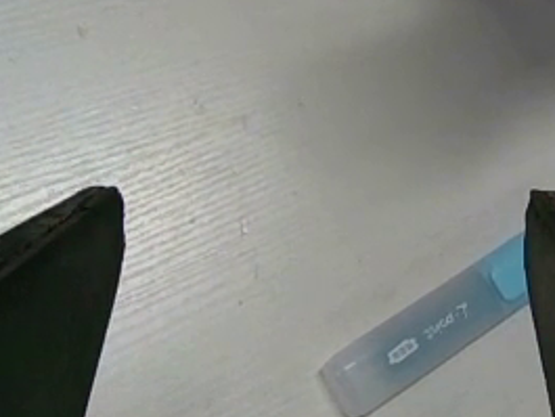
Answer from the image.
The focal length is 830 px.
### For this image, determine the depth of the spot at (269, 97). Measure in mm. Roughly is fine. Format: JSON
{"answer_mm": 330}

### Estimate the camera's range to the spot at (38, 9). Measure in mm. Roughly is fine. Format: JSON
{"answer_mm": 317}

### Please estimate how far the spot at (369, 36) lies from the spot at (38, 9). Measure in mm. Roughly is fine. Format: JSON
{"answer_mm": 135}

